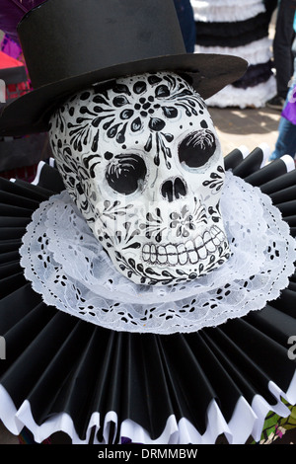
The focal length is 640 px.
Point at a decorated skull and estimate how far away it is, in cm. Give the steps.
Position in the image: (146, 175)
Edge pixels: (107, 84), (189, 279)
Size in the image = √((189 − 107)² + (279 − 84)²) = 212 px
Real size ≈ 25.0 cm
Distance = focal length × real size / size in the image = 640 × 25.0 / 212 = 75.5 cm
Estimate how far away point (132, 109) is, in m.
0.727
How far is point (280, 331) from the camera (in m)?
0.724
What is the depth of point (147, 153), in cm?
73.3
